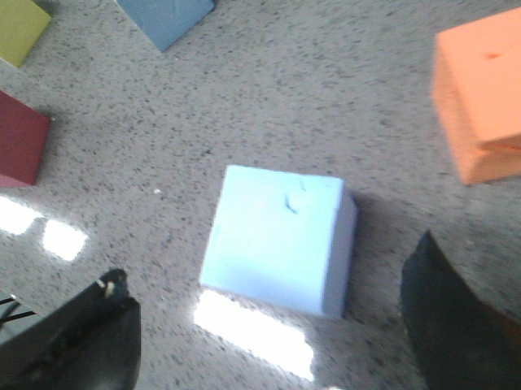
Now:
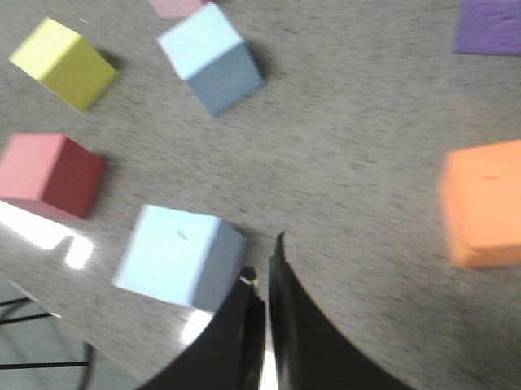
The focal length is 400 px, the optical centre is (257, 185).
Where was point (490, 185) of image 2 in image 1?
[489, 67]
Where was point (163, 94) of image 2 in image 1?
[104, 34]
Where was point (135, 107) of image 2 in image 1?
[75, 53]
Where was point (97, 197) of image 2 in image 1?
[41, 159]
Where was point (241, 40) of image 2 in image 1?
out of view
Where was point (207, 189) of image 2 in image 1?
[163, 133]
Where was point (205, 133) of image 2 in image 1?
[156, 71]
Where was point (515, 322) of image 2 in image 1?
out of view
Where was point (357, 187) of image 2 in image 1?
[333, 107]
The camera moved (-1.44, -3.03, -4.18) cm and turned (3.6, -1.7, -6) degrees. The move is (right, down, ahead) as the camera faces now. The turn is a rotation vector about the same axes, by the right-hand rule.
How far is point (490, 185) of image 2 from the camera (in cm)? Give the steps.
In image 1: (489, 67)
Lens distortion: small
Without the rotation = (489, 67) rotated by (-3.6, 1.7, 6) degrees = (511, 117)
Disparity in y = 117 - 185 = -68 px
Pixels from centre = 117 - 185 = -68 px
Depth = (focal length · move down - pixels from centre · move ahead) / disparity = (400 · (-3.03) - (-68) · (-4.18)) / (-68) = (-1212 - 284.24) / (-68) = -1496.24 / (-68) = 22.0 cm
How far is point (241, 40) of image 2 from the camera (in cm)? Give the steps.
In image 1: out of view, so can't triangulate
Depth by eye ≈ 32.8 cm
